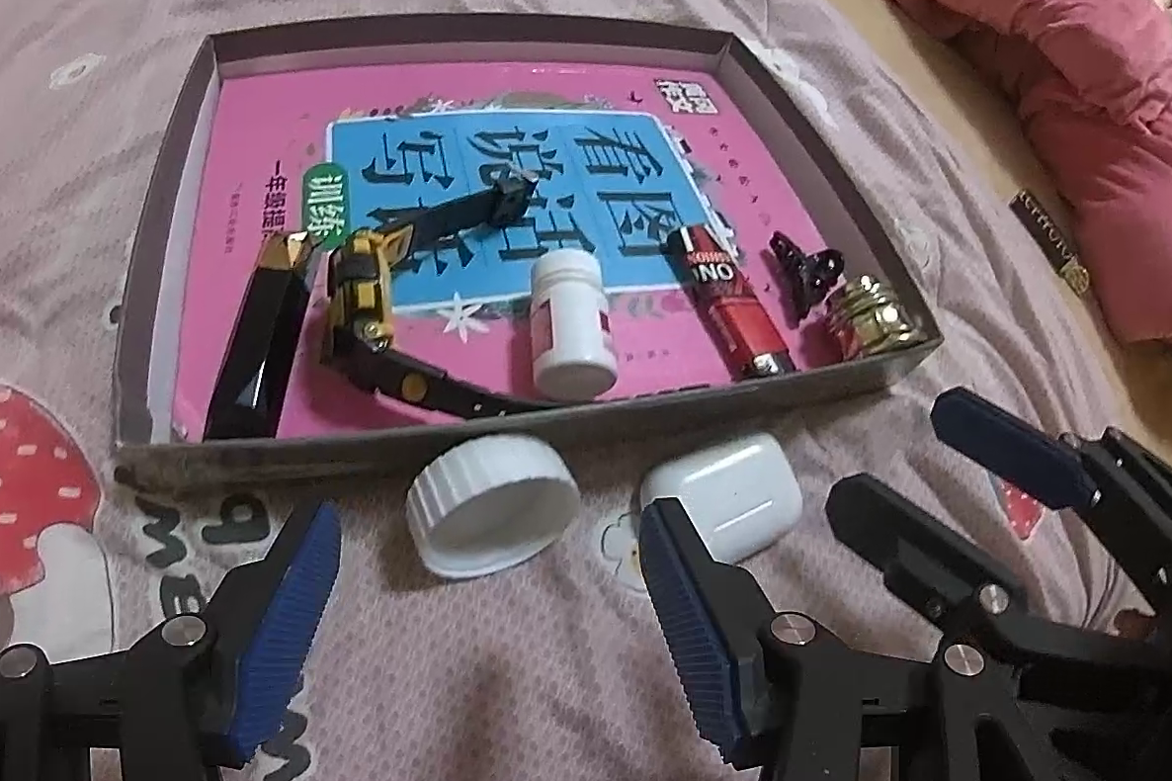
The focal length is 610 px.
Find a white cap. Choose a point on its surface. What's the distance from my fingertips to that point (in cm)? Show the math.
Where the fingertips would meet: at (494, 510), depth ≈ 13.1 cm
White cap: at (490, 503), depth ≈ 16.2 cm
Ahead = object depth - fingertip depth = 16.2 - 13.1 = 3.1 cm
Right of the fingertips ≈ -0.1 cm
Down from the fingertips ≈ 0.6 cm
Total distance = sqrt(ahead^2 + right^2 + down^2) = sqrt(3.1^2 + (-0.1)^2 + 0.6^2) = 3.2 cm
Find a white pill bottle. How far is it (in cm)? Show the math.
Pixel: (572, 328)
Opposite edges: (529, 328), (608, 324)
Size in the image = sqrt((608 - 529)^2 + (328 - 324)^2) = 79 px
Real size ≈ 2.5 cm
Distance from the camera = focal length * real size / size in the image = 610 * 2.5 / 79 = 19.3 cm
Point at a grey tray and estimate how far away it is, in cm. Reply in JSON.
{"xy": [164, 225], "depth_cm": 20.6}
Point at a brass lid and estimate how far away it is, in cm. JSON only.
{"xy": [875, 313], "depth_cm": 20.4}
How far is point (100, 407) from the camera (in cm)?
18.5
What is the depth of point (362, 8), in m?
0.333
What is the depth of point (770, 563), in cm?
19.8
